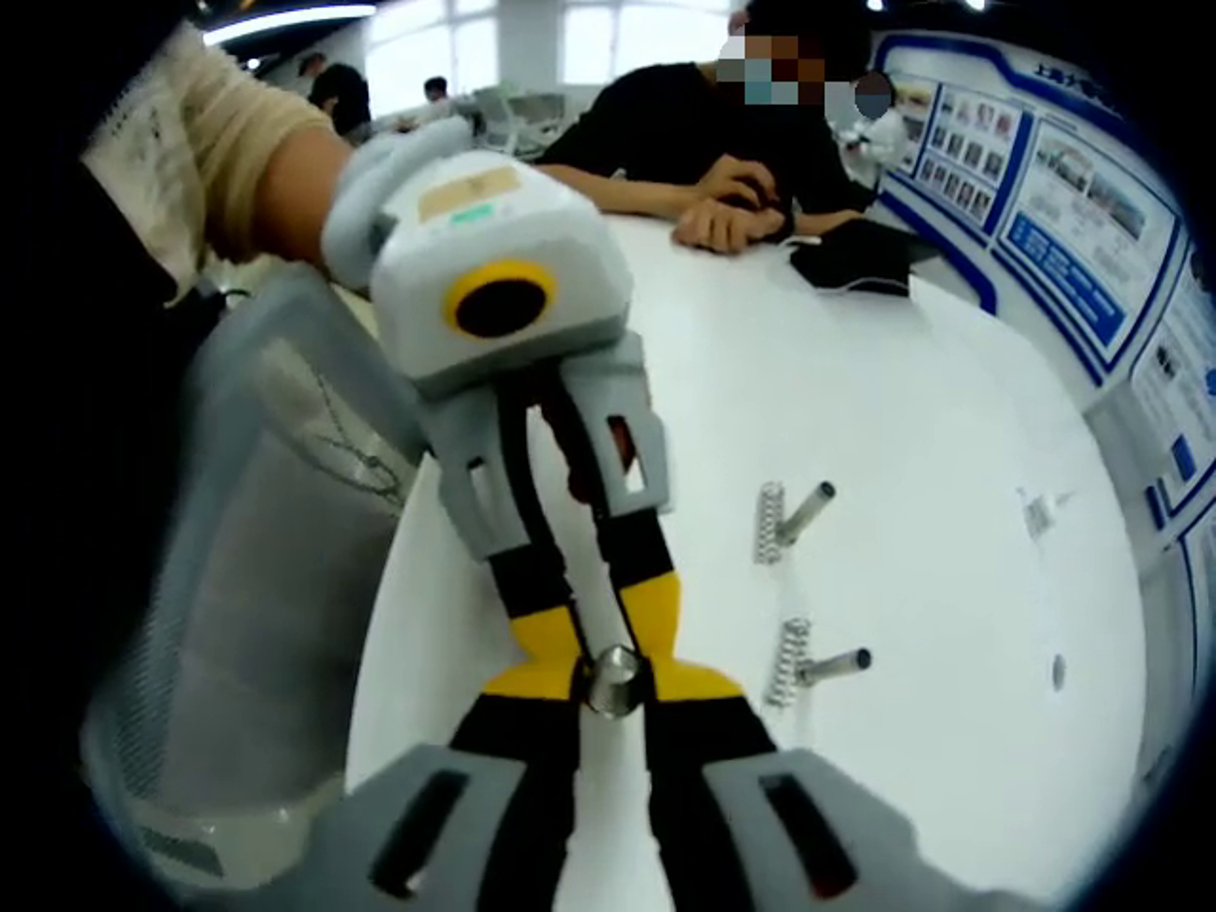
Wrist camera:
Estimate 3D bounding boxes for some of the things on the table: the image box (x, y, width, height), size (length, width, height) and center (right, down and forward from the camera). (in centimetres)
1. metal rod: [775, 481, 61, 66]; [1.5, 1.1, 5.7]; [11.3, 3.5, 21.2] cm

